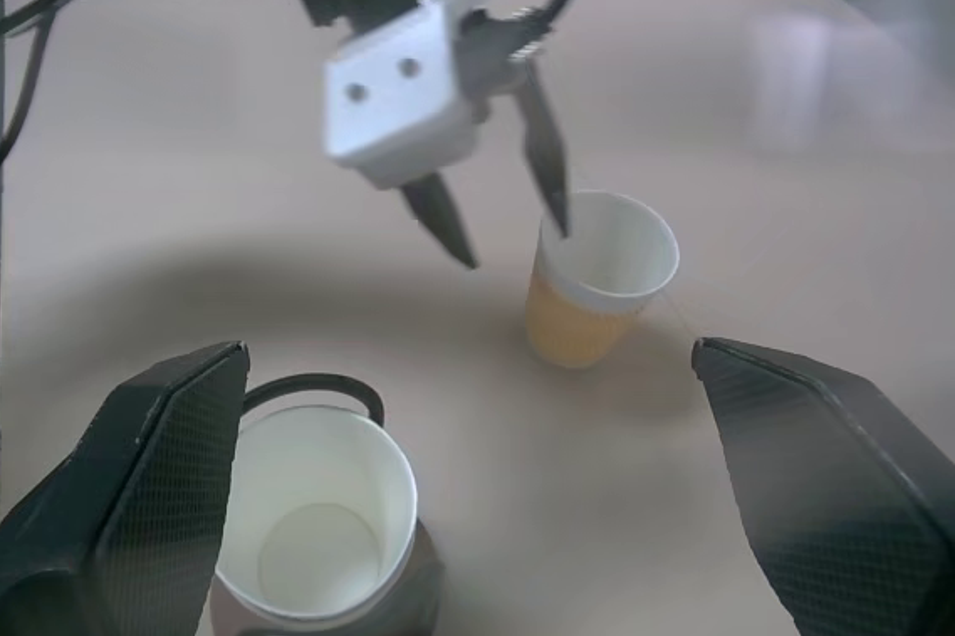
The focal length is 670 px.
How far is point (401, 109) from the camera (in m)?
0.20
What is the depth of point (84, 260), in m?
0.42
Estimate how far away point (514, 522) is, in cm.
34.2
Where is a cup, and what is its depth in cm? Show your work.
Position in the image: (613, 271)
Endpoints: (530, 344), (644, 204)
Apparent size = sqrt((644 - 530)^2 + (344 - 204)^2) = 181 px
True size ≈ 10.3 cm
Depth = focal length * true size / apparent size = 670 * 10.3 / 181 = 38.1 cm
